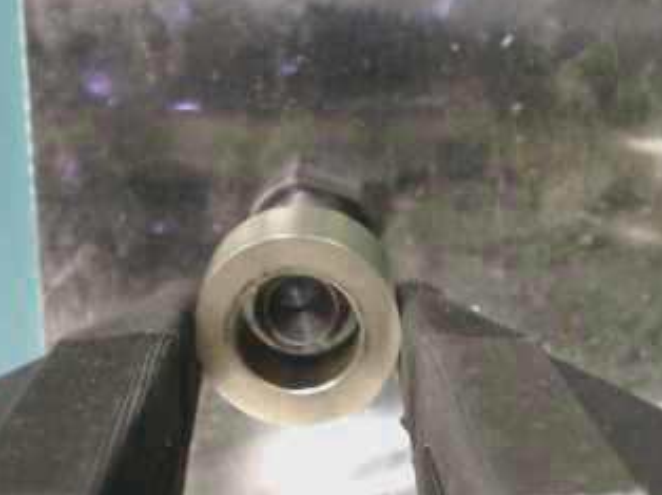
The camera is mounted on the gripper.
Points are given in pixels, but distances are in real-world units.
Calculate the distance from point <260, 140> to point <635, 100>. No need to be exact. The estimated distance from point <635, 100> to point <260, 140> is 6 centimeters.
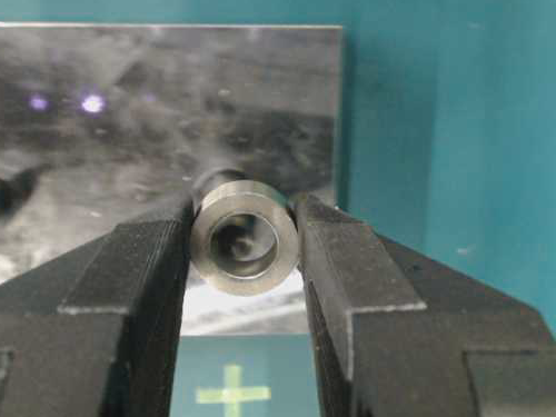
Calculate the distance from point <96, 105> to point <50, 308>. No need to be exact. The estimated distance from point <50, 308> to point <96, 105> is 13 centimeters.
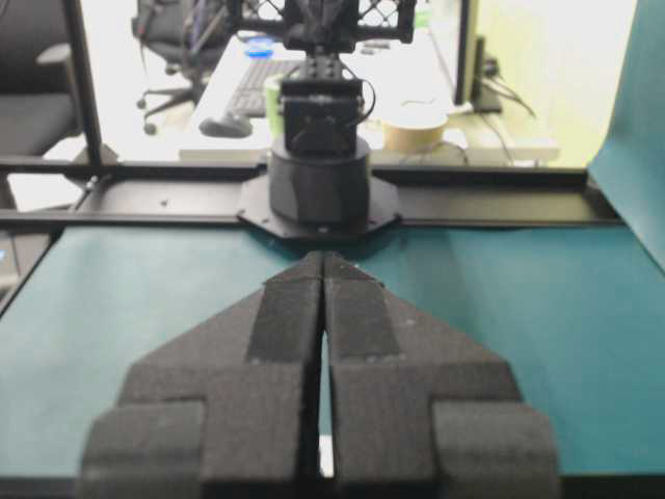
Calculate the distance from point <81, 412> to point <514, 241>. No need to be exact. The estimated distance from point <514, 241> to point <81, 412> is 38 centimeters.
